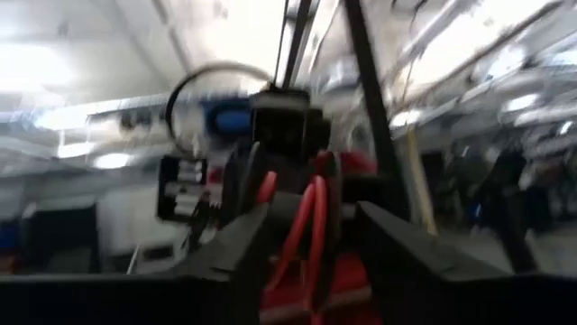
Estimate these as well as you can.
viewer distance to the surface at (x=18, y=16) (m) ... 2.55
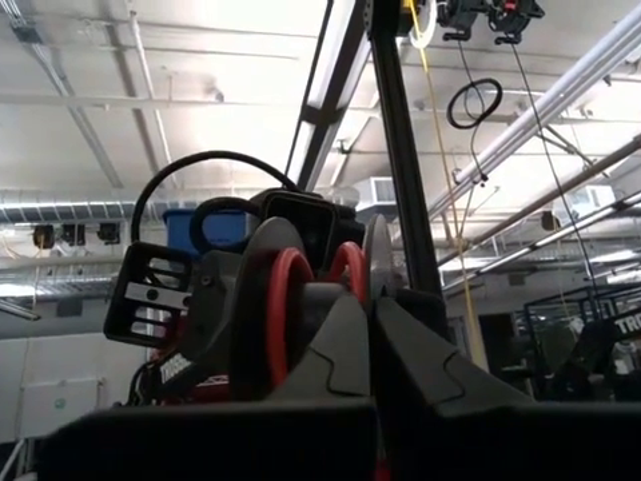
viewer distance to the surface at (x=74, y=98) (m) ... 2.93
